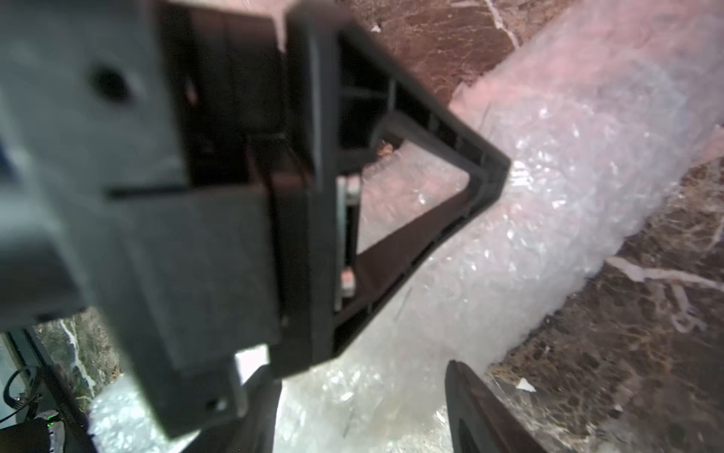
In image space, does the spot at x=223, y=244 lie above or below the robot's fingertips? above
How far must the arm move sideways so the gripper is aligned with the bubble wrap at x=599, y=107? right by 3.2 inches
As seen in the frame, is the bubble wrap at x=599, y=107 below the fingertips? no
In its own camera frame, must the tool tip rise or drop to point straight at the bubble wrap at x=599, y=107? up
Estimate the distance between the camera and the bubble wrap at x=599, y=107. about 3.4 inches
